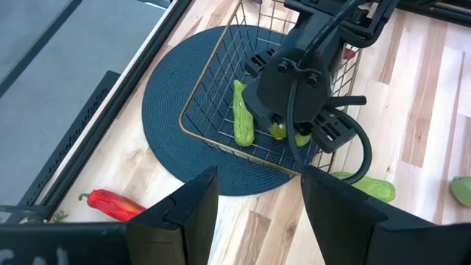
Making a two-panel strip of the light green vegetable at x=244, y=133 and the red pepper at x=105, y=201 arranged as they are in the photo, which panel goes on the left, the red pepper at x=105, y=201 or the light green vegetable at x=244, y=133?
the red pepper
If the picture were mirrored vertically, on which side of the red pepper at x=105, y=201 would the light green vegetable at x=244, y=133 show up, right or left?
right
